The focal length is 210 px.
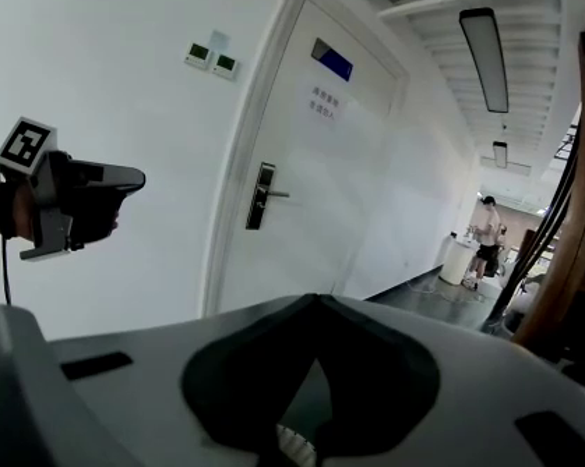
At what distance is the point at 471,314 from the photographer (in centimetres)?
209.9

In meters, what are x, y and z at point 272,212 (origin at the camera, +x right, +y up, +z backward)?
(-0.099, 0.104, -1.055)

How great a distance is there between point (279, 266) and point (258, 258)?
0.157 meters

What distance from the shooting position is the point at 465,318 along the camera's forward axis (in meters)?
2.014

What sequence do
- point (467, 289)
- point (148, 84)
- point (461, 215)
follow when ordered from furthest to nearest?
1. point (461, 215)
2. point (467, 289)
3. point (148, 84)

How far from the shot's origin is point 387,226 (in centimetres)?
172.1

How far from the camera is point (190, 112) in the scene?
0.673m

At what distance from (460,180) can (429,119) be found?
1.674 m

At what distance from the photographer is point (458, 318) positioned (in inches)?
78.96

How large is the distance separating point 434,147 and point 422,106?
1.792 ft

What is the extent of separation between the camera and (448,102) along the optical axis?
1.599 metres

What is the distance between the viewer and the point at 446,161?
2007 millimetres

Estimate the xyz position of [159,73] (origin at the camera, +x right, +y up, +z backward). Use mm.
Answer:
(-489, 532, -555)

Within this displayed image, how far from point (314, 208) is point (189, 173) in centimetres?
68.2

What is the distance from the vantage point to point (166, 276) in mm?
903

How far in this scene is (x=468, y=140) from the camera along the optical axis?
7.467 feet

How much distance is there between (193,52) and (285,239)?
37.77 inches

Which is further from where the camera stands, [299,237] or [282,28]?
[299,237]

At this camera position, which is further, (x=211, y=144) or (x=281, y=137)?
(x=281, y=137)

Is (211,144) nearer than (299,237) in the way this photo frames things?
Yes

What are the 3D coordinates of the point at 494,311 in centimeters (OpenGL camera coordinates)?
(251.1, -113.2, -194.0)

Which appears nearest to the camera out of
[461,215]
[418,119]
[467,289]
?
[418,119]

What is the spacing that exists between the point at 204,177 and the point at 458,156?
309.3 centimetres
